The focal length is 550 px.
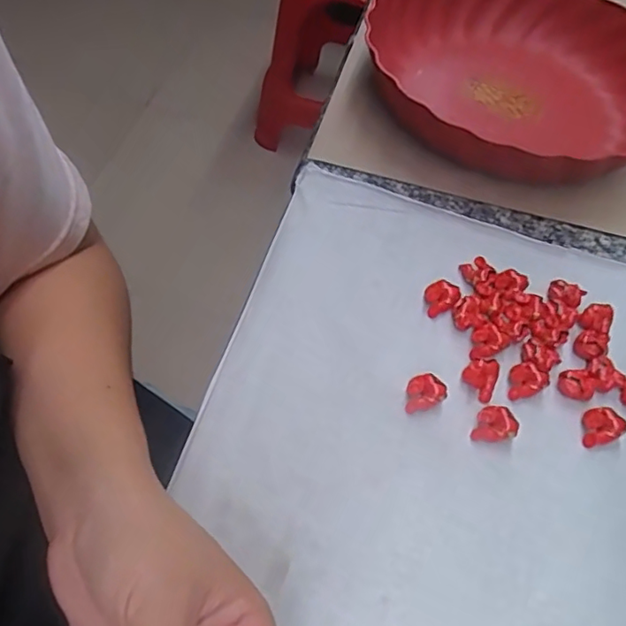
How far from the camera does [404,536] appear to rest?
0.263 meters

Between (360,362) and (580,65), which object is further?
(580,65)

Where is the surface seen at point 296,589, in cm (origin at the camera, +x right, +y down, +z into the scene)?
(-0.7, 12.3, 24.7)

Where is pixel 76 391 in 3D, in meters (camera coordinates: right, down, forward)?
(-0.109, 0.036, 0.254)

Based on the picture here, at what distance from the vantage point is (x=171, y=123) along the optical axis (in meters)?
1.641

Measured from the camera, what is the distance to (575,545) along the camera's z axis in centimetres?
26.7

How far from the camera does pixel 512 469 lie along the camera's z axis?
288 mm

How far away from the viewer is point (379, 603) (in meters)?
0.248

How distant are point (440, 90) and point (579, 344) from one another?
0.259m

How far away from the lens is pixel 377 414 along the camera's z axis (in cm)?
29.9

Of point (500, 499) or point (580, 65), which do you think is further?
point (580, 65)

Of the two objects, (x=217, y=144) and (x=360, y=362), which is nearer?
(x=360, y=362)

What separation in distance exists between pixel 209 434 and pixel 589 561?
0.191m

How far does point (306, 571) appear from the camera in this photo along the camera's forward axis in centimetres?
25.1

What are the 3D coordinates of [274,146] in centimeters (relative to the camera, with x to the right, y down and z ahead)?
(-10.3, -44.8, 148.5)

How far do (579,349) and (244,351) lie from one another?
19.6 centimetres

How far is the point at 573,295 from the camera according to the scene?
0.346 meters

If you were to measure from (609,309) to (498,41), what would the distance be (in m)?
0.302

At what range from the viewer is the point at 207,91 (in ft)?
5.120

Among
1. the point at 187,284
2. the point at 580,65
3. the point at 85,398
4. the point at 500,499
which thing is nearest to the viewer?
the point at 85,398

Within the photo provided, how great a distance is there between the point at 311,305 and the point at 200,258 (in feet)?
4.831

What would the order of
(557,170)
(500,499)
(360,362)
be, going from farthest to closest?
(557,170) > (360,362) > (500,499)

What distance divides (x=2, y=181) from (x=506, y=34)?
45.6 centimetres
